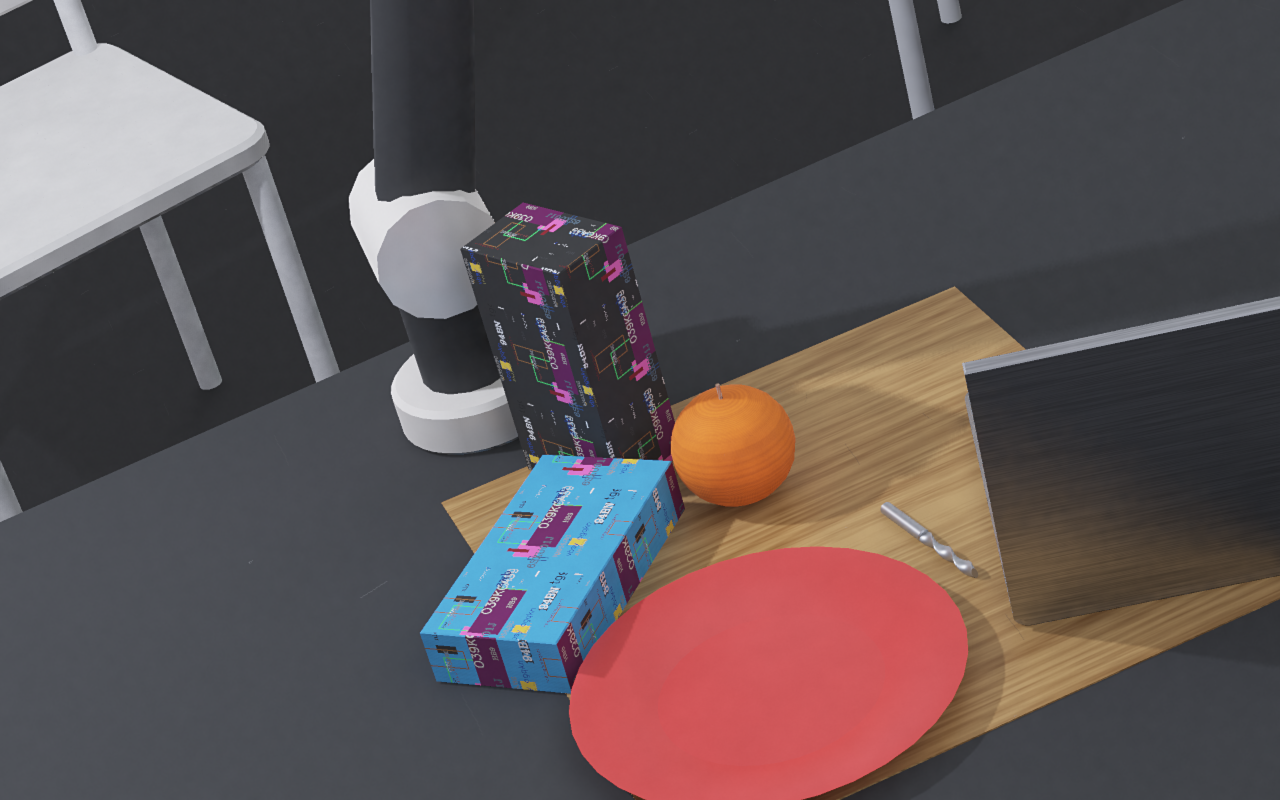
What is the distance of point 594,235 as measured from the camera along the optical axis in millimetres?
1716

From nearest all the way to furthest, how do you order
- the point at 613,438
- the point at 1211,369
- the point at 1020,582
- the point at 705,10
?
1. the point at 1211,369
2. the point at 1020,582
3. the point at 613,438
4. the point at 705,10

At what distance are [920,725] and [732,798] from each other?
107 millimetres

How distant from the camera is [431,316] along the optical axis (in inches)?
71.33

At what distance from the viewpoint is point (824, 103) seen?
370.9 centimetres

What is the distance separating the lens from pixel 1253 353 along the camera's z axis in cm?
142.8

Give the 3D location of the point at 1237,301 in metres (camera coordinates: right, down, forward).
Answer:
(0.378, -0.062, 1.805)

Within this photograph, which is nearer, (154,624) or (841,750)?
(841,750)

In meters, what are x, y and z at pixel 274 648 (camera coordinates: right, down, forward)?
(-0.222, 0.151, 1.735)

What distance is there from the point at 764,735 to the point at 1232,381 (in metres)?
0.32

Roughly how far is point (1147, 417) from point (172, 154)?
168.4cm

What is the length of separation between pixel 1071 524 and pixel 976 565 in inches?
5.11

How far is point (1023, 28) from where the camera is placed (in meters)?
3.75

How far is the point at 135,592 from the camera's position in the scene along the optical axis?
182.2 cm

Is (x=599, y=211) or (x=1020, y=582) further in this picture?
(x=599, y=211)

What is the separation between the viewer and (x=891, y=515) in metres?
1.69

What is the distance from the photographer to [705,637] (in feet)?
5.36

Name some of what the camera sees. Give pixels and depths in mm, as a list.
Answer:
- plate (769, 676): 1592 mm
